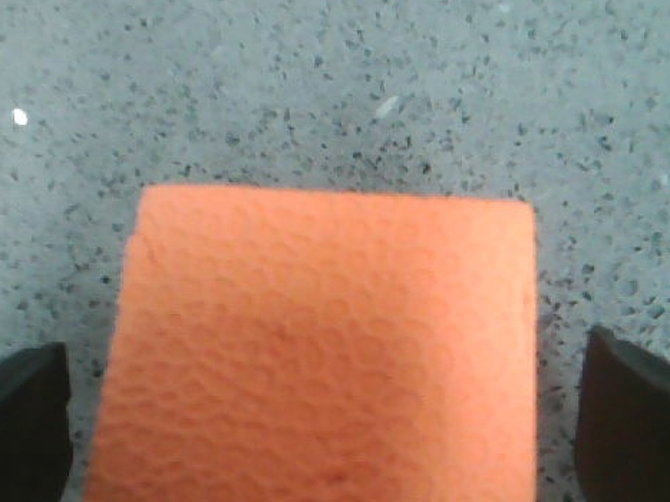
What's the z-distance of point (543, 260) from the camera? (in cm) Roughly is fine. Looks like 16 centimeters.
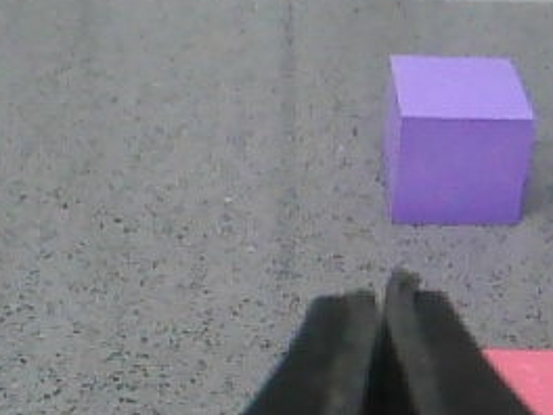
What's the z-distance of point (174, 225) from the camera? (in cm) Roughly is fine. Looks like 48 centimeters.
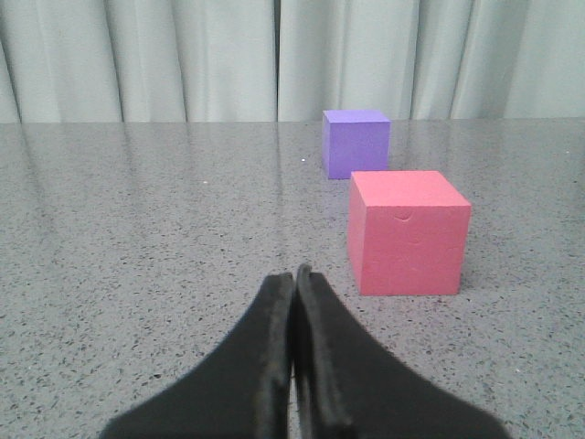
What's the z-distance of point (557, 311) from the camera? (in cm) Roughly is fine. Looks like 26 centimeters.
